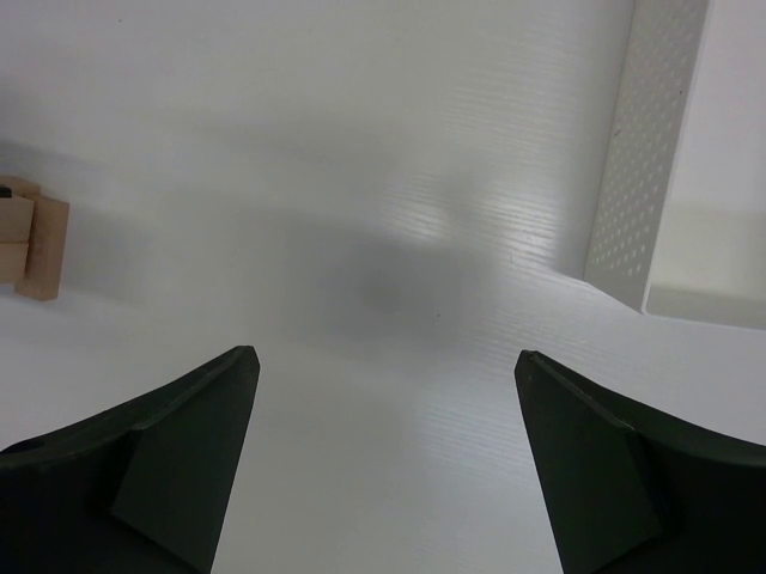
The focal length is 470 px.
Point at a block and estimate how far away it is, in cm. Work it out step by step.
Pixel: (41, 281)
Edge pixels: (35, 298), (49, 199)
Size in the image = sqrt((49 - 35)^2 + (298 - 199)^2) = 100 px
Physical size: about 7.5 cm
Depth = focal length * physical size / size in the image = 470 * 7.5 / 100 = 35.2 cm
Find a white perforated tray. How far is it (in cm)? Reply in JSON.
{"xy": [676, 251], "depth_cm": 29.2}
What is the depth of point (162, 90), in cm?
32.0
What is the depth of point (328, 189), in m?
0.316
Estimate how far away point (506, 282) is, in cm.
31.0
